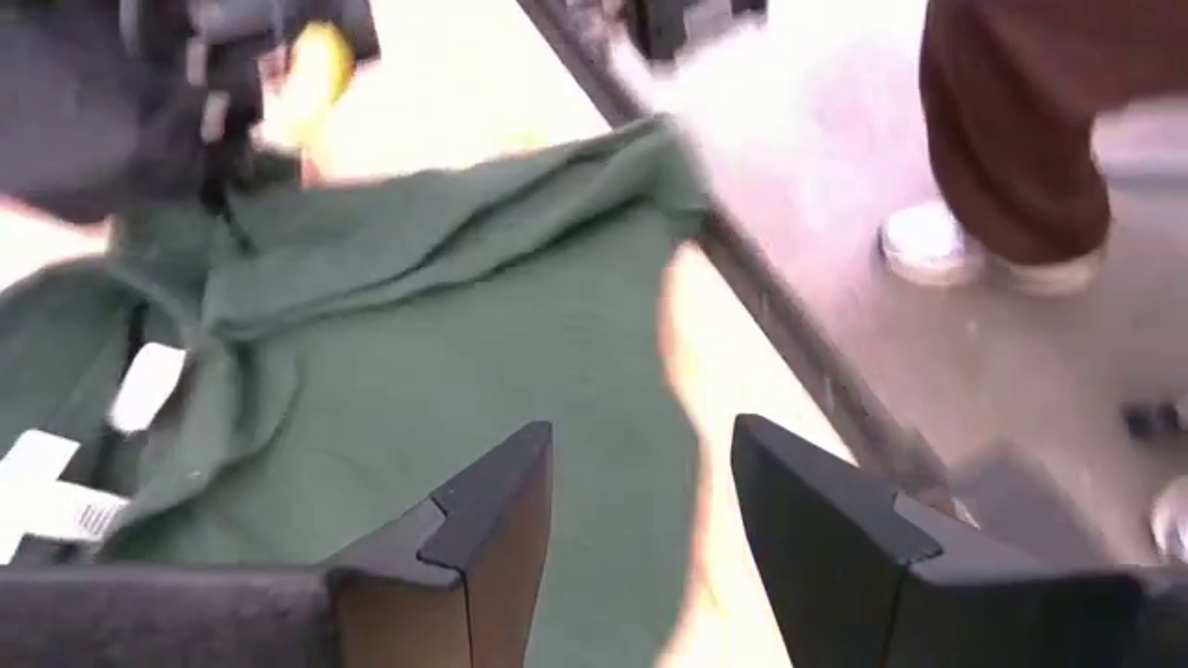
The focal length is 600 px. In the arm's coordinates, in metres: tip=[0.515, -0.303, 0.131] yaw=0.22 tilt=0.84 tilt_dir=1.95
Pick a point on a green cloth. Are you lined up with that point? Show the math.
Green cloth: at (427, 318)
Spot straight below the gripper: (687, 543)
Offset right in the picture ≈ -0.107 m
Offset up in the picture ≈ 0.099 m
Picture right, in the arm's axes = (cos(yaw), sin(yaw)) = (cos(0.22), sin(0.22)) = (0.976, 0.218)
Picture up, in the arm's axes = (-sin(yaw), cos(yaw)) = (-0.218, 0.976)
Move = offset right × picture right + offset up × picture up = -0.107 × (0.976, 0.218) + 0.099 × (-0.218, 0.976) = (-0.126, 0.073) m
Target = tip + move = (0.515, -0.303) + (-0.126, 0.073) = (0.389, -0.230) m
Length of the move = √((-0.126)² + 0.073²) = 0.146 m
Lined up (within 0.02 m)? 0.146 ≥ 0.02, so no
